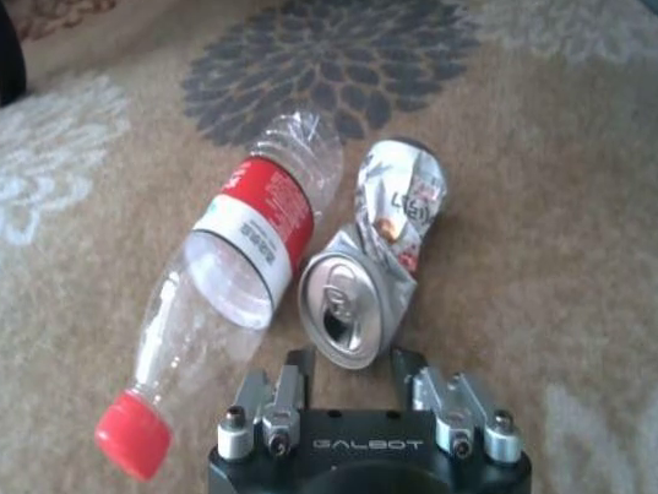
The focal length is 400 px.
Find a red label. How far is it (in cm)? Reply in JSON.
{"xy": [260, 184], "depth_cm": 24.1}
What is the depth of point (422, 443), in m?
0.125
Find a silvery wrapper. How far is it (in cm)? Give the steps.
Position in the image: (401, 184)
Endpoints: (355, 214), (424, 236)
Size in pixels = sqrt((424 - 355)^2 + (236 - 214)^2) = 72 px
Real size: about 4.4 cm
Depth = focal length * real size / size in pixels = 400 * 4.4 / 72 = 24.4 cm
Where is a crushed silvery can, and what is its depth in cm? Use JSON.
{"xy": [358, 283], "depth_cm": 21.2}
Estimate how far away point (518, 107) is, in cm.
36.0
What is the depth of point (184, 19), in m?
0.674
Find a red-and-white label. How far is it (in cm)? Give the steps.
Position in the image: (260, 212)
Endpoints: (241, 252), (301, 190)
Size in pixels = sqrt((301 - 241)^2 + (252 - 190)^2) = 86 px
Real size: about 5.3 cm
Depth = focal length * real size / size in pixels = 400 * 5.3 / 86 = 24.7 cm
